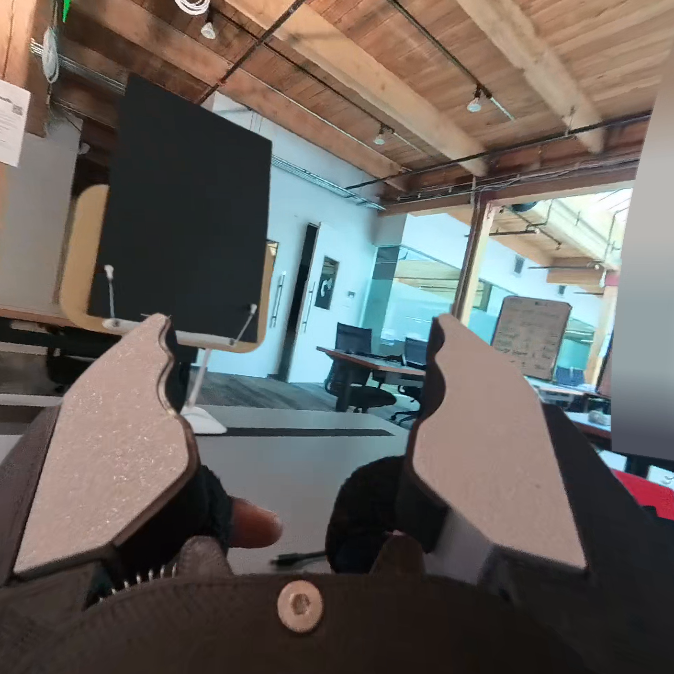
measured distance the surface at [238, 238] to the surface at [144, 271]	19.0 centimetres
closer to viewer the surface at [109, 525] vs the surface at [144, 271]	the surface at [109, 525]
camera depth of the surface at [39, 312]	150.5 centimetres
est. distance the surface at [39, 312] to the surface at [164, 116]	129.3 centimetres
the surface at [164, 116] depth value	66.8 centimetres
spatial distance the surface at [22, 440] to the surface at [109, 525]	3.1 centimetres
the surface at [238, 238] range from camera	72.4 centimetres
